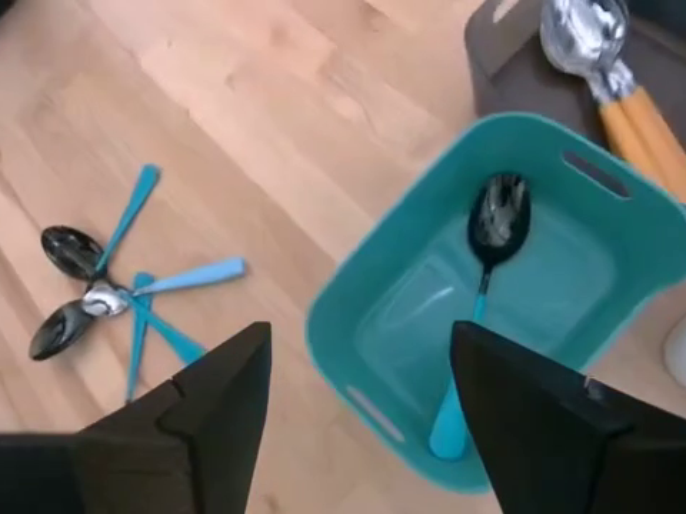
Looking at this photo, what's the depth of point (443, 163)?

29.2 cm

In this picture, how far from the camera is point (299, 67)?

42.3 cm

For the log: distance between point (175, 250) and point (299, 67)?

20.2 cm

checking depth order, point (422, 197) or point (260, 186) nearer the camera?

point (422, 197)

Distance of point (340, 69) from the lens?

41.4 cm

